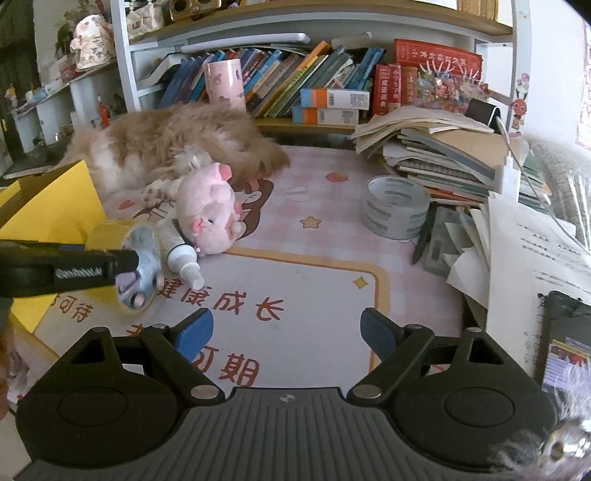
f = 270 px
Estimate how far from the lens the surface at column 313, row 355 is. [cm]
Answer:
The depth is 20.8 cm.
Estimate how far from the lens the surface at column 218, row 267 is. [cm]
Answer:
The depth is 29.2 cm.
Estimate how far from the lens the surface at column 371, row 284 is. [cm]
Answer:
The depth is 26.1 cm.
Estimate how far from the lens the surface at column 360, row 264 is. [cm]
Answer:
The depth is 28.4 cm.
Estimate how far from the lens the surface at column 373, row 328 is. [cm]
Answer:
The depth is 11.3 cm.
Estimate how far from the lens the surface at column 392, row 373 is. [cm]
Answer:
The depth is 6.2 cm.
